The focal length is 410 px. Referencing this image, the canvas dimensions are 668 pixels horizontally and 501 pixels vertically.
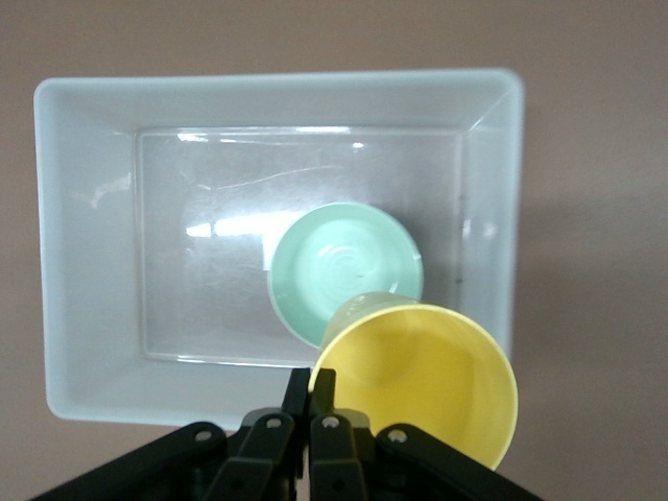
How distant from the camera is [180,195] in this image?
370 mm

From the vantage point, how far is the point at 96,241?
32.7 centimetres

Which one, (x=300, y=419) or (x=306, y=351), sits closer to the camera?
(x=300, y=419)

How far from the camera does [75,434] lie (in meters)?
0.402

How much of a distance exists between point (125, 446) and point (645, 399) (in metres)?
0.484

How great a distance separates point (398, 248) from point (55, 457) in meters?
0.401

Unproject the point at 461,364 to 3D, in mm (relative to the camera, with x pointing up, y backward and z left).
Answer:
(-51, -186, -57)

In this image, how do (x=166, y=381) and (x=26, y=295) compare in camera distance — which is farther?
(x=26, y=295)

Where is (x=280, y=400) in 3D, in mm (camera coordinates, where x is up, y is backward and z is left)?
(-116, -322, 46)

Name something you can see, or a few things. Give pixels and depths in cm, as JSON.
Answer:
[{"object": "box", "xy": [283, 90], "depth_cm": 27.1}, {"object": "cup", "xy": [418, 376], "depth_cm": 21.0}, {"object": "bowl", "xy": [338, 270], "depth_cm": 36.3}]

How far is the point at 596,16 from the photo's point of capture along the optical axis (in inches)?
12.86

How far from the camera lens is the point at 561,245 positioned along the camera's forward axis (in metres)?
0.344

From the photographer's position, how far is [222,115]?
331 millimetres

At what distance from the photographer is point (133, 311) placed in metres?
0.378

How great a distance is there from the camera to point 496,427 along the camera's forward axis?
154 mm

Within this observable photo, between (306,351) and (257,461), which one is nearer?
(257,461)

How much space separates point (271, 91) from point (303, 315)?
0.183 meters

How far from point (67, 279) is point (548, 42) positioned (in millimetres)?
423
